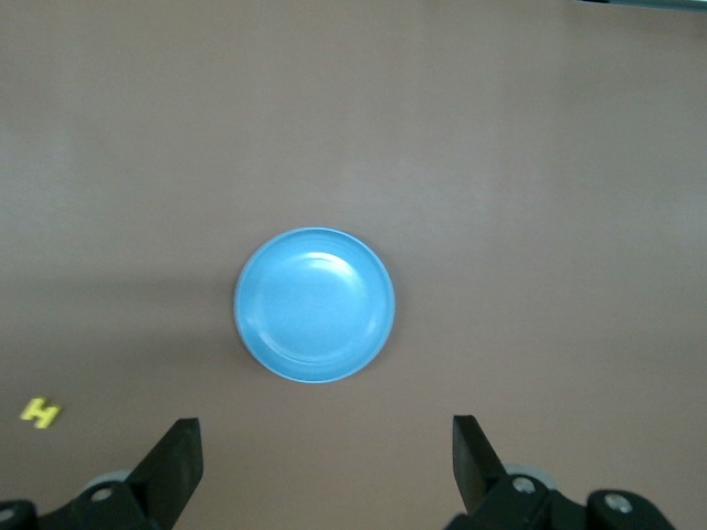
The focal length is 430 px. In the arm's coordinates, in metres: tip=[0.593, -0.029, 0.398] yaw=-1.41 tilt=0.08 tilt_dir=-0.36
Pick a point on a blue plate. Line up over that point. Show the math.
Blue plate: at (315, 298)
Where the gripper would land: (333, 298)
Error right in the picture: about -0.023 m
Error up in the picture: about 0.001 m
Picture right, in the arm's axes = (cos(yaw), sin(yaw)) = (cos(-1.41), sin(-1.41)) = (0.160, -0.987)
Picture up, in the arm's axes = (-sin(yaw), cos(yaw)) = (0.987, 0.160)
Move = error right * picture right + error up * picture up = -0.023 * (0.160, -0.987) + 0.001 * (0.987, 0.160) = (-0.003, 0.023) m
Target = tip + move = (0.593, -0.029) + (-0.003, 0.023) = (0.590, -0.006) m
Distance to move = sqrt((-0.003)^2 + 0.023^2) = 0.023 m
Already lined up (within 0.02 m)? 0.023 >= 0.02, so no
